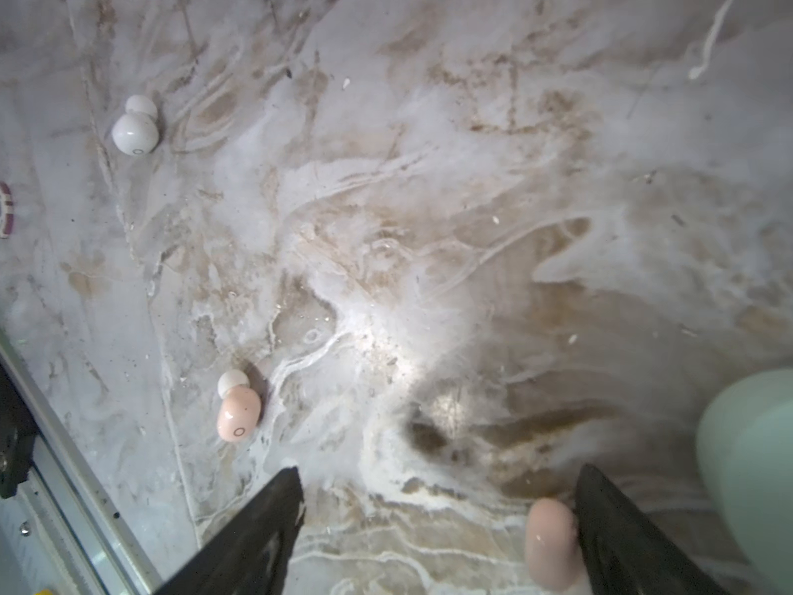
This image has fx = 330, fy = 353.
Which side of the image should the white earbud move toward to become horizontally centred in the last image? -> right
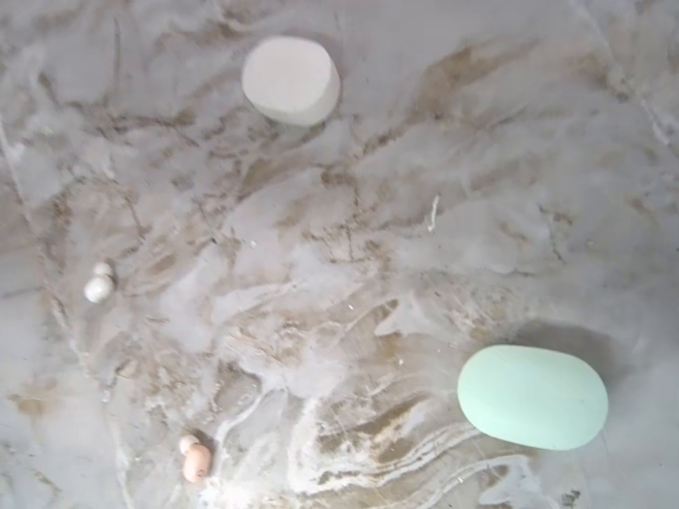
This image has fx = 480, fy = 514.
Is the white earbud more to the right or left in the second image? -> left
